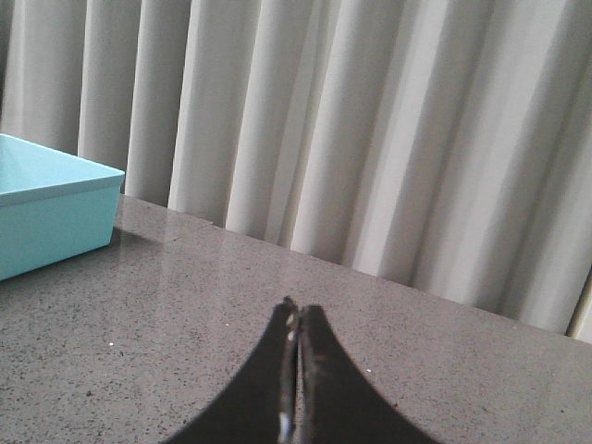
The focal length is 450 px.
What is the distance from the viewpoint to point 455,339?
0.552 meters

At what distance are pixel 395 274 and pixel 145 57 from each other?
535 millimetres

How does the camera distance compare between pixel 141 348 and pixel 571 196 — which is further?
pixel 571 196

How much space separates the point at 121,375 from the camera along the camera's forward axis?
38.0 centimetres

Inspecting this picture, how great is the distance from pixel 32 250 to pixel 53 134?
1.480ft

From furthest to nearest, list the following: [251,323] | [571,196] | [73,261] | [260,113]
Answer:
[260,113] > [571,196] > [73,261] > [251,323]

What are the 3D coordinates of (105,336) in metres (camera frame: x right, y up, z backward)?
(-0.180, -0.115, -0.425)

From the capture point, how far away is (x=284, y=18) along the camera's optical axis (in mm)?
661

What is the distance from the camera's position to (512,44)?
0.593 metres

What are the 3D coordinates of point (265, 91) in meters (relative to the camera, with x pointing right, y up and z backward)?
(-0.051, 0.185, -0.690)

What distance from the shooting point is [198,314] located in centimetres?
49.3

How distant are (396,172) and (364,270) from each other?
0.535 feet

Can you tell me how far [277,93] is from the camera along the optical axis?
695 millimetres

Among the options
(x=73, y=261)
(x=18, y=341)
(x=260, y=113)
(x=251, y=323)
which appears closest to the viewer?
(x=18, y=341)

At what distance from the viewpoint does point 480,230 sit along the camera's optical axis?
63.9cm

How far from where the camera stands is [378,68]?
657 millimetres

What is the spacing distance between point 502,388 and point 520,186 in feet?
0.897

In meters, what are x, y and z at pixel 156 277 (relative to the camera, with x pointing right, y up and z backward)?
(-0.174, -0.080, -0.553)

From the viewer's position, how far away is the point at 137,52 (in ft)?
2.492

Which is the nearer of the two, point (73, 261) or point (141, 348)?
point (141, 348)

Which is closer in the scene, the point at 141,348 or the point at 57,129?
the point at 141,348

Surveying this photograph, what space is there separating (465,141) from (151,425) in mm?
533

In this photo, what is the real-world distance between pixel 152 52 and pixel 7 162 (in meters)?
0.276
